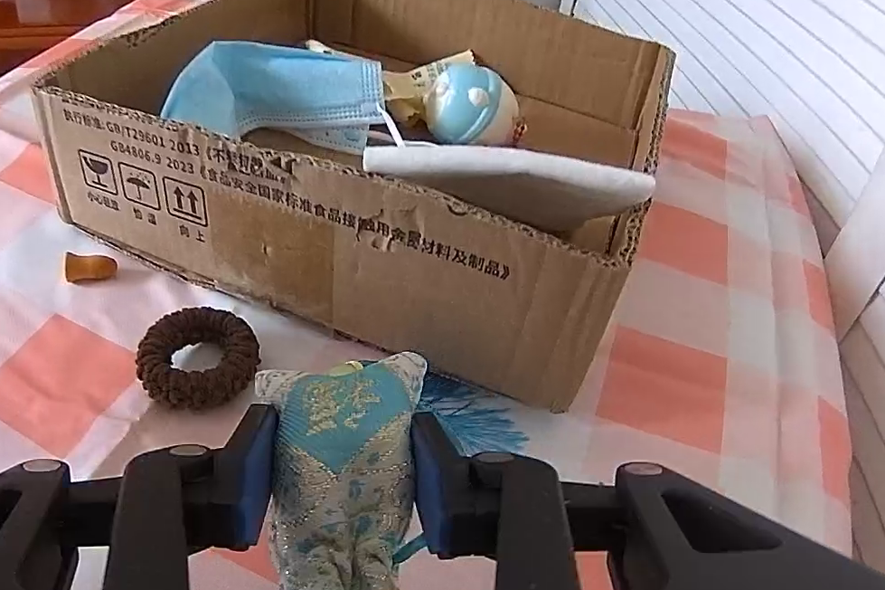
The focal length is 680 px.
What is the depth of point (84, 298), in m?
0.284
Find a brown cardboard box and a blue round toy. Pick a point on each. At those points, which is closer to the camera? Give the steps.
Brown cardboard box: at (389, 262), depth ≈ 23.1 cm
Blue round toy: at (468, 103), depth ≈ 32.5 cm
Depths: 23.1 < 32.5
Closer: brown cardboard box
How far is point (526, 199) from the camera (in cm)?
21.9
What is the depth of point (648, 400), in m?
0.251
